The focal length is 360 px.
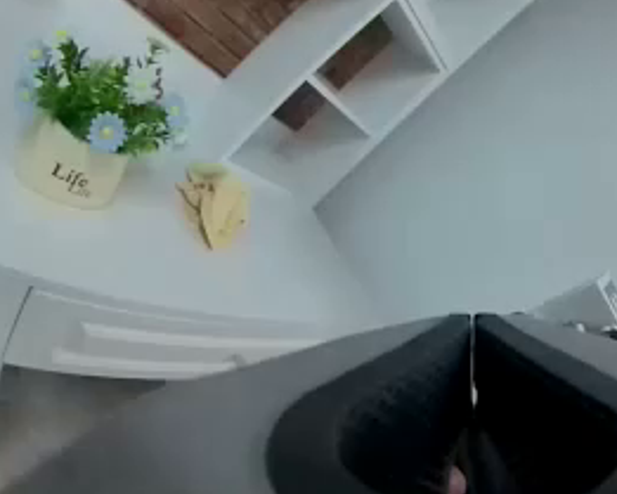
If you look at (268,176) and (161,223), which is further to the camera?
(268,176)

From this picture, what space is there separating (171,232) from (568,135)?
0.98 metres

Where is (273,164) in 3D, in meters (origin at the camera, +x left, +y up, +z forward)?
(0.101, 0.216, 0.993)

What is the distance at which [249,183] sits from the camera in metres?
0.82

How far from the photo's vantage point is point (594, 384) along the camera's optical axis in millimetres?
58

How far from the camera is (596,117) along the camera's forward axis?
0.74 m

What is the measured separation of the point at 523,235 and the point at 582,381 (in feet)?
3.08

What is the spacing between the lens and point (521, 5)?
66.9 centimetres

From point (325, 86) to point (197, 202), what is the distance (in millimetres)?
335

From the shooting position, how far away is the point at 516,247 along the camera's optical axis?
33.84 inches

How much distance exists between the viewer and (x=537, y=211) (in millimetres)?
830

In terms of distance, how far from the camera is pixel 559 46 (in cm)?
82.6

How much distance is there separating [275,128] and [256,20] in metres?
0.30

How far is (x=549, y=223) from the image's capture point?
80.9 cm

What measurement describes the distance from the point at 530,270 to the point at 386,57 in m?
0.72

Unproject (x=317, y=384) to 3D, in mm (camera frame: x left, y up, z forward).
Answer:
(-1, -29, 81)

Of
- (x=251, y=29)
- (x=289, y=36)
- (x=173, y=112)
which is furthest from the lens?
(x=251, y=29)

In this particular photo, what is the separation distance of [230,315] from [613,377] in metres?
0.51

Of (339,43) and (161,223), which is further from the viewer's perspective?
(339,43)

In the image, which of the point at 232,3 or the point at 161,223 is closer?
the point at 161,223

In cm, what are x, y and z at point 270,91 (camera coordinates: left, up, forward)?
(9.3, 30.9, 72.2)

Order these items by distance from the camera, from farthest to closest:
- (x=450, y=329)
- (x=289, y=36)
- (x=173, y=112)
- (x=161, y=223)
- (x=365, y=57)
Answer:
(x=365, y=57)
(x=289, y=36)
(x=161, y=223)
(x=173, y=112)
(x=450, y=329)

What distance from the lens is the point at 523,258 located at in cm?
84.5
